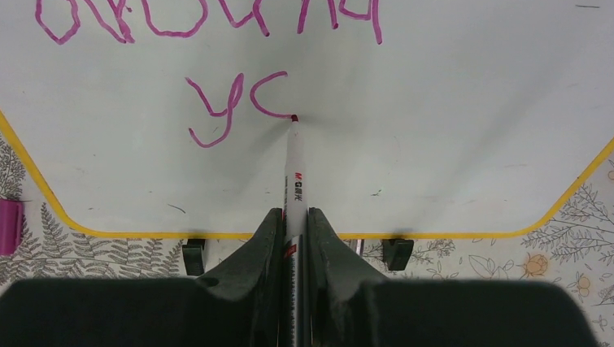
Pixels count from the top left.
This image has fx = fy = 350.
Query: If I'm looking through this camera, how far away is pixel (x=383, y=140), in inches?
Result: 7.9 inches.
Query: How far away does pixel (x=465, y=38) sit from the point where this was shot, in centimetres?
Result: 16.1 centimetres.
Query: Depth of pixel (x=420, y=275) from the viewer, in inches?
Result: 11.4 inches.
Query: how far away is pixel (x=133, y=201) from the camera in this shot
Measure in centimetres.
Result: 22.2 centimetres.
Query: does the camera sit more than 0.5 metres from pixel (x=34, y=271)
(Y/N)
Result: N.
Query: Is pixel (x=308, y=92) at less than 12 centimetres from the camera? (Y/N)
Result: N.
